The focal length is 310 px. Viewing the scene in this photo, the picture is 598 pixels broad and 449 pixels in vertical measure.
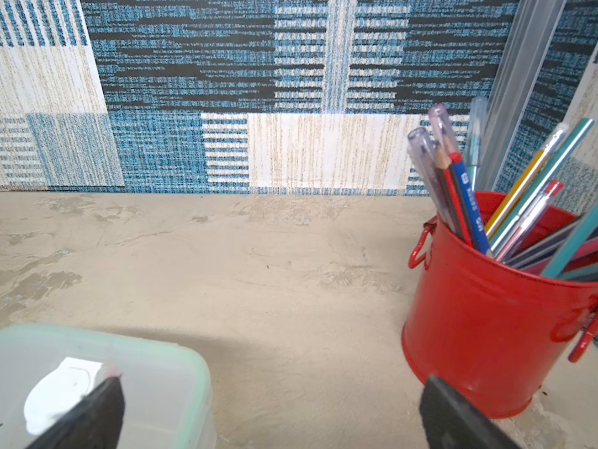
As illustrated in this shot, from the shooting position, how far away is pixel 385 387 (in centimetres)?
23.4

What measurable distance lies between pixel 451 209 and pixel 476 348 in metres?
0.086

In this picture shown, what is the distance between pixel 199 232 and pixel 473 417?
1.144 ft

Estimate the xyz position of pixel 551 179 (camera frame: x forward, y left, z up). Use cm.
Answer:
(21.9, -16.6, 2.8)

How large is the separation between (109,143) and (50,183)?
134 millimetres

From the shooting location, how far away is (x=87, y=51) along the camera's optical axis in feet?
1.333

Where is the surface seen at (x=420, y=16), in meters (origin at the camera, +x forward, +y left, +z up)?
(0.404, -0.152, 0.246)

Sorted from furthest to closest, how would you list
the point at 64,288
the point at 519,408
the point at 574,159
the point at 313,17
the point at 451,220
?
the point at 313,17
the point at 574,159
the point at 64,288
the point at 519,408
the point at 451,220

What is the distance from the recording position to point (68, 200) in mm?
436

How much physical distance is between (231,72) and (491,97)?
35.9 cm

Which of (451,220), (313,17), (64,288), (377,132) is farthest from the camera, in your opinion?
(377,132)

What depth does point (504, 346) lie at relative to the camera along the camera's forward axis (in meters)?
0.192

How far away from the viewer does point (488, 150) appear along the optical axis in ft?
1.533

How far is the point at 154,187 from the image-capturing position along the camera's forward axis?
0.502 m

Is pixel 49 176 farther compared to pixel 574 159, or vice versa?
pixel 49 176

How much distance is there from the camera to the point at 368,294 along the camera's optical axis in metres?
0.311

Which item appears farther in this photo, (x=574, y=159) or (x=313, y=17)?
(x=313, y=17)

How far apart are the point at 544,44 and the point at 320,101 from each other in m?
0.272

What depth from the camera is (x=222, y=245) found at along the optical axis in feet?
1.193

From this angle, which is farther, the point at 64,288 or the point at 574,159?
the point at 574,159

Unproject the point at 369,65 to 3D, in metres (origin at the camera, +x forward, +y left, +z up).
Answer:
(0.429, -0.094, 0.202)

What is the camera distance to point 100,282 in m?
0.302

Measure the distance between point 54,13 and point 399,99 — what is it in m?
0.482
